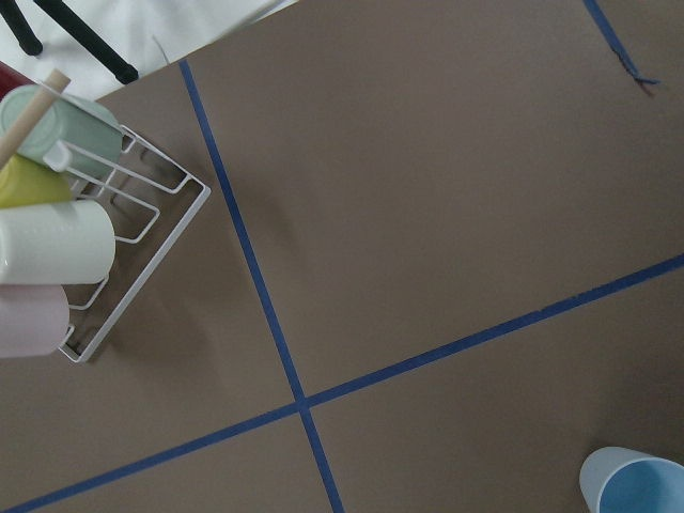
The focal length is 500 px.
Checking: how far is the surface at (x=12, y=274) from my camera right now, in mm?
Depth: 371 mm.

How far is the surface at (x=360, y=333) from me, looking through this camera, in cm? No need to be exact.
That's 47 cm.

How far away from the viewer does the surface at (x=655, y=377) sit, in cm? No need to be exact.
Somewhere near 42 cm.

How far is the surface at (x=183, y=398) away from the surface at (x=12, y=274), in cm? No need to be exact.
I'd say 20 cm.

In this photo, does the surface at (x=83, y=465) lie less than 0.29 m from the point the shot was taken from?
No.

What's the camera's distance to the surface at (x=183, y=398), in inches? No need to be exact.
19 in.

